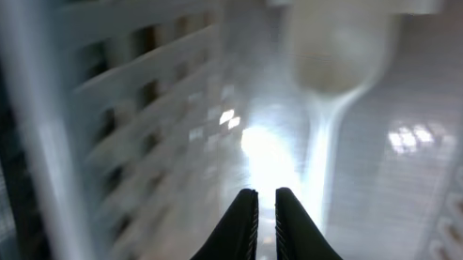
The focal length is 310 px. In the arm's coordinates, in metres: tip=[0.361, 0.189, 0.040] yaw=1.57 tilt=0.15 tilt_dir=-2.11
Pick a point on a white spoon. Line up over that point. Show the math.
White spoon: pixel (342, 20)
Spot straight below the gripper: (275, 138)
Error right in the image ~ 0.025 m
Error up in the image ~ 0.054 m
Image right, in the arm's axes = (cos(yaw), sin(yaw)) = (cos(1.57), sin(1.57)) = (0.001, 1.000)
Image up, in the arm's axes = (-sin(yaw), cos(yaw)) = (-1.000, 0.001)
Move = error right * image right + error up * image up = 0.025 * (0.001, 1.000) + 0.054 * (-1.000, 0.001) = (-0.054, 0.025) m
Goal = tip + move = (0.361, 0.189) + (-0.054, 0.025) = (0.307, 0.214) m
Length of the move = sqrt((-0.054)**2 + 0.025**2) = 0.060 m
Lined up before the move (within 0.02 m)? 0.060 >= 0.02, so no
